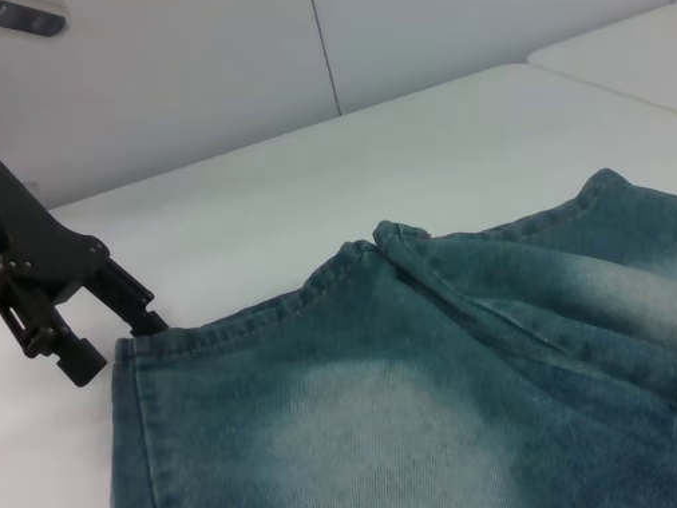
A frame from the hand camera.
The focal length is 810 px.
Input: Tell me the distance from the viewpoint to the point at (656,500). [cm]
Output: roughly 29.1 cm
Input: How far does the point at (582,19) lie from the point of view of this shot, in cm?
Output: roughly 86.7 cm
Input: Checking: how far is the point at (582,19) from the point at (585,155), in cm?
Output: roughly 33.5 cm
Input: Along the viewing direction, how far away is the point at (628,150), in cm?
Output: roughly 58.8 cm
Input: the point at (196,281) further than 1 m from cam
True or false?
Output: false
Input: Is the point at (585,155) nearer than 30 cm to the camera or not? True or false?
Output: false
